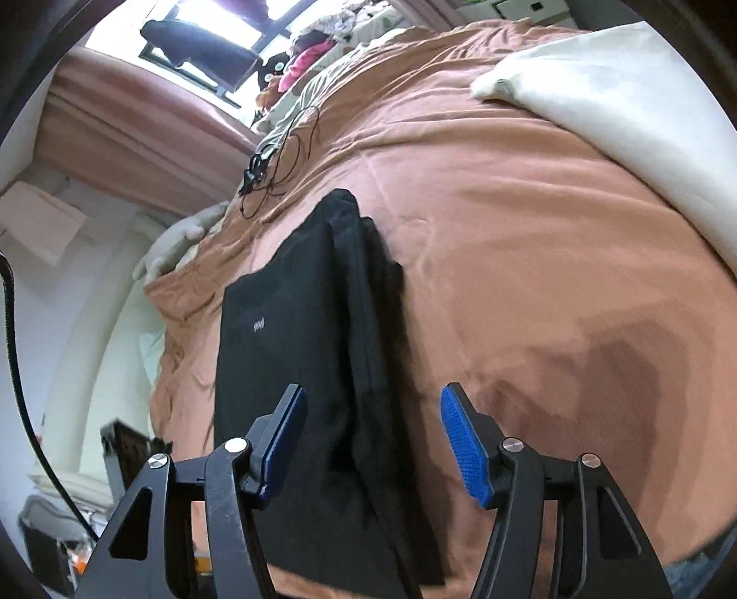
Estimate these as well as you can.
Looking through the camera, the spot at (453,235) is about 208 millimeters away.
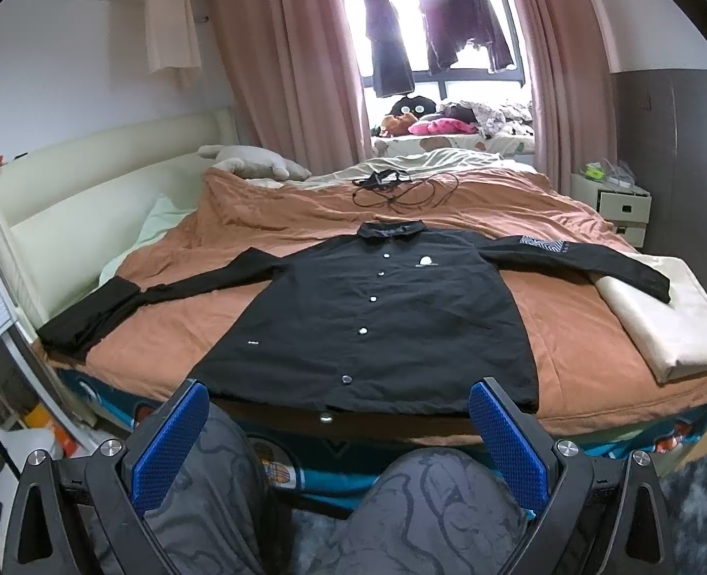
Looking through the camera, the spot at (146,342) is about 558 millimeters away.
